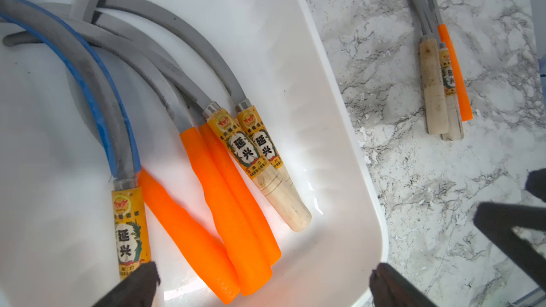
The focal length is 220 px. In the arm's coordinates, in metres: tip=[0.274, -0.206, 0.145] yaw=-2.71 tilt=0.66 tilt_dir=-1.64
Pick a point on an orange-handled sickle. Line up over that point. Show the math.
Orange-handled sickle: at (204, 252)
Spot straight below the gripper: (218, 221)
Offset right in the picture ≈ -0.012 m
Offset up in the picture ≈ -0.025 m
Picture right, in the arm's axes = (cos(yaw), sin(yaw)) = (cos(-2.71), sin(-2.71)) = (-0.908, -0.418)
Picture up, in the arm's axes = (-sin(yaw), cos(yaw)) = (0.418, -0.908)
Move = offset right · picture right + offset up · picture up = -0.012 · (-0.908, -0.418) + (-0.025) · (0.418, -0.908) = (0.000, 0.028) m
New position = tip + move = (0.274, -0.206) + (0.000, 0.028) = (0.274, -0.178) m
Length of the move = √(0.000² + 0.028²) = 0.028 m
Lined up before the move (within 0.02 m)? 0.028 ≥ 0.02, so no
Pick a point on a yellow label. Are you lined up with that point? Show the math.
Yellow label: at (130, 232)
Spot straight below the gripper: (218, 221)
Offset right in the picture ≈ -0.068 m
Offset up in the picture ≈ -0.004 m
Picture right, in the arm's axes = (cos(yaw), sin(yaw)) = (cos(-2.71), sin(-2.71)) = (-0.908, -0.418)
Picture up, in the arm's axes = (-sin(yaw), cos(yaw)) = (0.418, -0.908)
Move = offset right · picture right + offset up · picture up = -0.068 · (-0.908, -0.418) + (-0.004) · (0.418, -0.908) = (0.060, 0.032) m
New position = tip + move = (0.274, -0.206) + (0.060, 0.032) = (0.334, -0.174) m
Length of the move = √(0.060² + 0.032²) = 0.068 m
Lined up (within 0.02 m)? 0.068 ≥ 0.02, so no
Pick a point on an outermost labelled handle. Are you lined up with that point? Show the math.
Outermost labelled handle: at (444, 37)
Spot straight below the gripper: (218, 221)
Offset right in the picture ≈ 0.341 m
Offset up in the picture ≈ 0.232 m
Picture right, in the arm's axes = (cos(yaw), sin(yaw)) = (cos(-2.71), sin(-2.71)) = (-0.908, -0.418)
Picture up, in the arm's axes = (-sin(yaw), cos(yaw)) = (0.418, -0.908)
Move = offset right · picture right + offset up · picture up = 0.341 · (-0.908, -0.418) + 0.232 · (0.418, -0.908) = (-0.213, -0.353) m
New position = tip + move = (0.274, -0.206) + (-0.213, -0.353) = (0.061, -0.559) m
Length of the move = √((-0.213)² + (-0.353)²) = 0.412 m
Lined up (within 0.02 m)? 0.412 ≥ 0.02, so no
